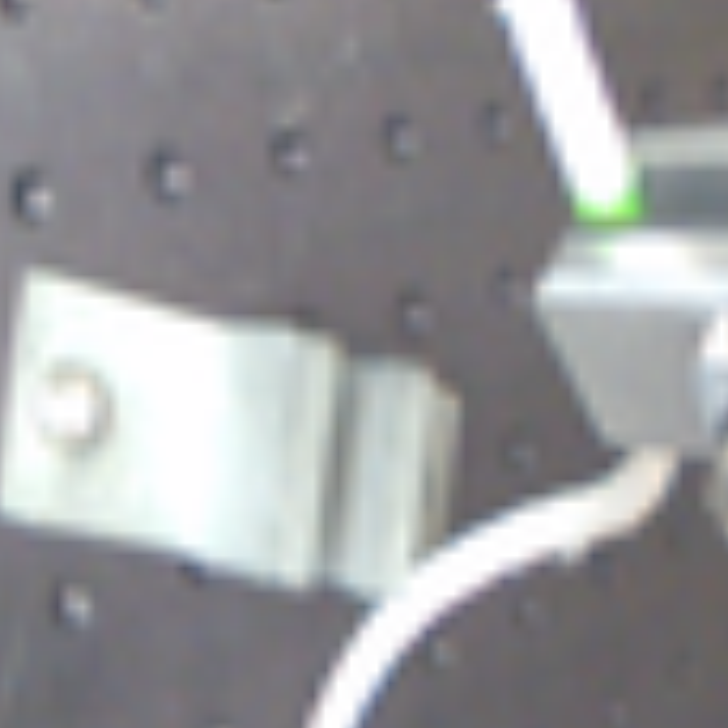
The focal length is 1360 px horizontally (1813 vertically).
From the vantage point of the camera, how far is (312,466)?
0.203 m

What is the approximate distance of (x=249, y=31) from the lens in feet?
0.743

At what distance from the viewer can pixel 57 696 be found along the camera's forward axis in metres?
0.209

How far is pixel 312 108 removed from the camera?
0.770 ft

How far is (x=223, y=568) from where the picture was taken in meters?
0.227

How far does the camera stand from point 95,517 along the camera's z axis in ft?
0.685

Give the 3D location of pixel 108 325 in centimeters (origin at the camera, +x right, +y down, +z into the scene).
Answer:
(-4.0, -0.4, 20.9)

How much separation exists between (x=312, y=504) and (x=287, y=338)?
0.063ft

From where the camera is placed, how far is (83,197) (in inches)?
8.23

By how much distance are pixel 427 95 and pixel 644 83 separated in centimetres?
6.2

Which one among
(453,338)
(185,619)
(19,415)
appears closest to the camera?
(19,415)

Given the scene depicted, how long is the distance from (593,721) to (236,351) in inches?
4.50

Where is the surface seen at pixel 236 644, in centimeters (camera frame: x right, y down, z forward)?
(-2.2, 3.6, 22.9)

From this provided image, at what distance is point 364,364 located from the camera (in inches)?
8.88

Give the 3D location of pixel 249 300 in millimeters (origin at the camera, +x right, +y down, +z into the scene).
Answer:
(-19, -8, 228)

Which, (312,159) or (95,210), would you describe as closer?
(95,210)

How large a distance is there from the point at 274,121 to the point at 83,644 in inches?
2.89

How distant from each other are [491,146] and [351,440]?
64 millimetres

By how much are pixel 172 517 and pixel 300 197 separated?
48 millimetres

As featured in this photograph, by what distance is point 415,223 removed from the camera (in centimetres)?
24.9

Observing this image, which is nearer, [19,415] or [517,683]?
[19,415]

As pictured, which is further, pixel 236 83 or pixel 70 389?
pixel 236 83

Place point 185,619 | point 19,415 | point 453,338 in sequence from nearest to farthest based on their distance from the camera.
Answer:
point 19,415 → point 185,619 → point 453,338
